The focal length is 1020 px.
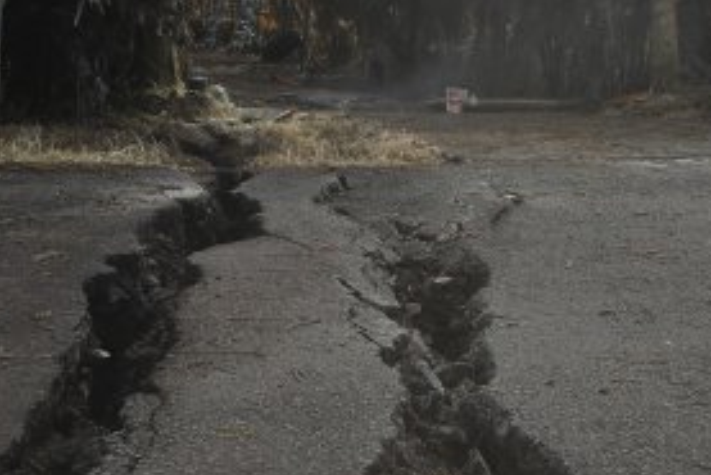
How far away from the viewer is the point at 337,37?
15.1m

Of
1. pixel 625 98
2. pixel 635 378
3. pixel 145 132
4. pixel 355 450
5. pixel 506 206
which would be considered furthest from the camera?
pixel 625 98

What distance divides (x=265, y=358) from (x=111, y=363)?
359mm

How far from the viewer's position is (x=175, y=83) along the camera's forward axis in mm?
7359

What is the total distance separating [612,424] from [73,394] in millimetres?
1077

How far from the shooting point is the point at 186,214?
3.72m

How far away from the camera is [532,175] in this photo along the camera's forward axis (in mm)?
5229

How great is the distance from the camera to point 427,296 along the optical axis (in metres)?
3.09

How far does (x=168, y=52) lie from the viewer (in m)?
7.25

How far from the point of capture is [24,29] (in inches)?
241

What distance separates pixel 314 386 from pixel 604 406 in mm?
589

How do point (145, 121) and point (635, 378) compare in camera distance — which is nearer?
point (635, 378)

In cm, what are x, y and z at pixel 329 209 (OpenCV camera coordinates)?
(-11, -11, 411)

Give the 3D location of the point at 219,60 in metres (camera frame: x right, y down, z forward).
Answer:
(-2.40, -3.11, 17.78)

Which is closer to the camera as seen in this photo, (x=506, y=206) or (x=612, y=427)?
(x=612, y=427)

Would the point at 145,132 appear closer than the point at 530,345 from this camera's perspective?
No

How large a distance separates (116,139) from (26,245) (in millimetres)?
2737

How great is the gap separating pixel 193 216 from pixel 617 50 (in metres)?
8.17

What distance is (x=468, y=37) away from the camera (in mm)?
12632

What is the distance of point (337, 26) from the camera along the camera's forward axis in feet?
48.8

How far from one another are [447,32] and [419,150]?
7.11 meters

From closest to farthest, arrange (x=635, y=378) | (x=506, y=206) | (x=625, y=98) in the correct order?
(x=635, y=378) < (x=506, y=206) < (x=625, y=98)

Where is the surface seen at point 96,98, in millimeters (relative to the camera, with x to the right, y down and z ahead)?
(-1598, -855, 6198)
